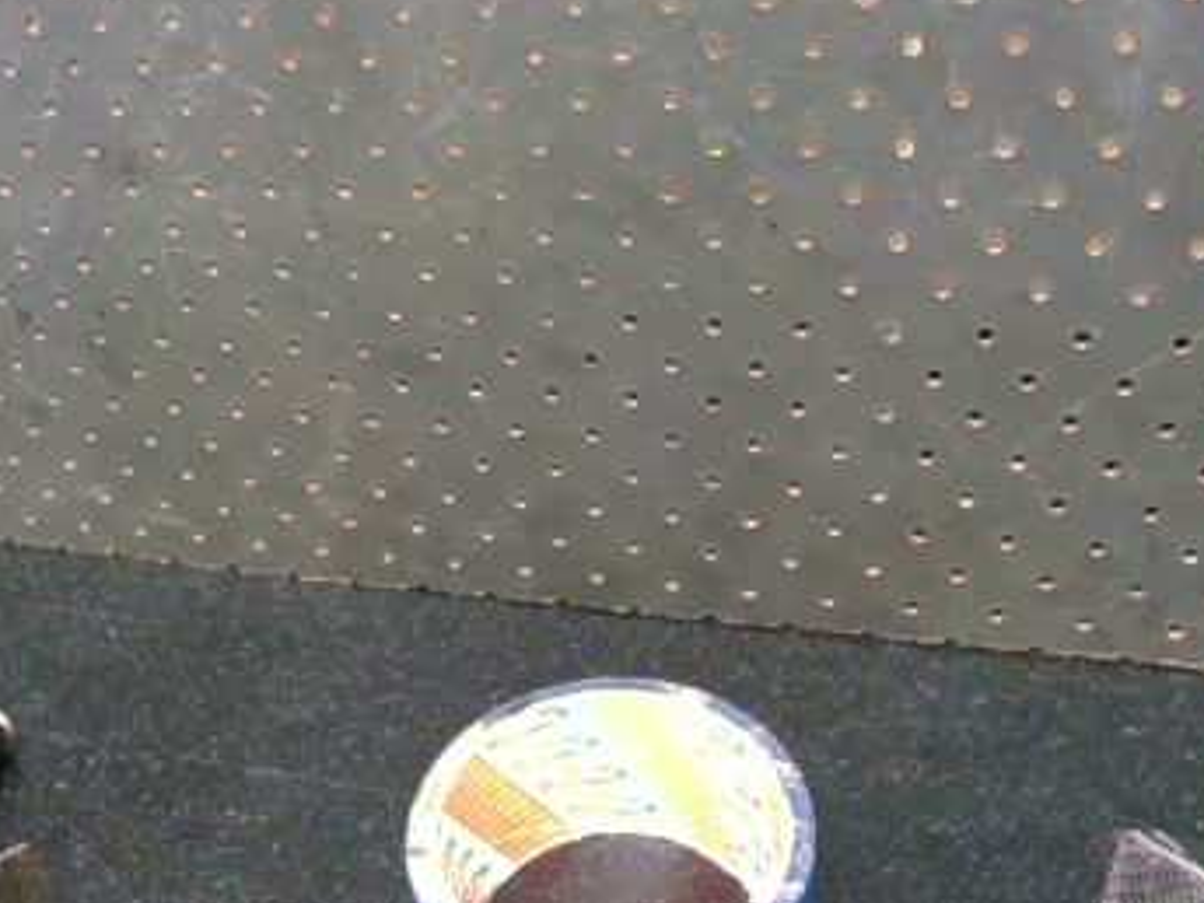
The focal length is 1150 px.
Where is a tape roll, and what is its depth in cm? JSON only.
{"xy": [607, 757], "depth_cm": 29.2}
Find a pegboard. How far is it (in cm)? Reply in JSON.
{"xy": [1027, 271], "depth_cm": 31.8}
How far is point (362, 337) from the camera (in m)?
0.382
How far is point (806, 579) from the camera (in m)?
0.376
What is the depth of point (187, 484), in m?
0.428
